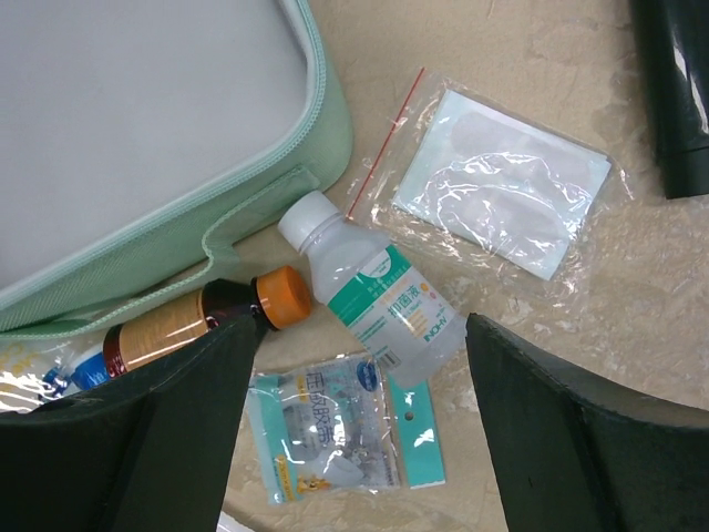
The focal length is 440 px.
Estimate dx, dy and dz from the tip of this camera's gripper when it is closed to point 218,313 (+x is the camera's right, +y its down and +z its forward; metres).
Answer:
(-0.066, 0.001, 0.053)

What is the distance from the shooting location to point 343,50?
0.234m

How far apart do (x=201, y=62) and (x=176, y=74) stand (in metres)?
0.015

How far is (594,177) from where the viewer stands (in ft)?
0.700

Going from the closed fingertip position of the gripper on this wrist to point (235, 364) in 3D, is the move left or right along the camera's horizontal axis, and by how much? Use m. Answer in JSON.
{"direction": "left", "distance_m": 0.036}

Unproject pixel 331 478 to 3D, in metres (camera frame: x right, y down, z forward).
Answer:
(-0.017, 0.109, 0.230)

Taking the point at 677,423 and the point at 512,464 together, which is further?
the point at 512,464

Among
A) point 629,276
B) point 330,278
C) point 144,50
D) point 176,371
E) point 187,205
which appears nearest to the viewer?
point 176,371

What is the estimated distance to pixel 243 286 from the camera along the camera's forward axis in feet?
0.703

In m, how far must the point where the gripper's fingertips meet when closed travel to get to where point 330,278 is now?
0.051

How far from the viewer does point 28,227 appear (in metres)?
0.250

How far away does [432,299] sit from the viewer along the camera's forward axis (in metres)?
0.196

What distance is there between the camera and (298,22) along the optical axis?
0.153 m

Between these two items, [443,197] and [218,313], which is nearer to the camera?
[218,313]

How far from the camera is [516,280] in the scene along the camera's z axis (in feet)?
0.744

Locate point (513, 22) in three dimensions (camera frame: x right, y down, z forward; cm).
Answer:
(7.8, -13.0, 22.4)

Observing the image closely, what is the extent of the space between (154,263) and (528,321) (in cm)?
18.5

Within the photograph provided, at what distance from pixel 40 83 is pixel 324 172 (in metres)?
0.184

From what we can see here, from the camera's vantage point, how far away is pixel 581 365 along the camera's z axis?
0.736 ft

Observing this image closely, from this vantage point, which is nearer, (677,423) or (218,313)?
(677,423)

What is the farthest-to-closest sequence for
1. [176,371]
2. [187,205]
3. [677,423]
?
1. [187,205]
2. [176,371]
3. [677,423]

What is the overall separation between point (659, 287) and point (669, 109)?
0.086 m

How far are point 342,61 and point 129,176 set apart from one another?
0.444 ft

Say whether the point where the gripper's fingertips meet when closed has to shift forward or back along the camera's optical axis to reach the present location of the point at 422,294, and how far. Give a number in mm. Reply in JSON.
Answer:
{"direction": "forward", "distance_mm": 45}

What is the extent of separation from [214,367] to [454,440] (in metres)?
0.165

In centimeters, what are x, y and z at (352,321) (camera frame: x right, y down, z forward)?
(-0.5, 2.2, 19.8)

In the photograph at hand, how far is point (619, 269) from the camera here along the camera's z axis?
22.1 centimetres
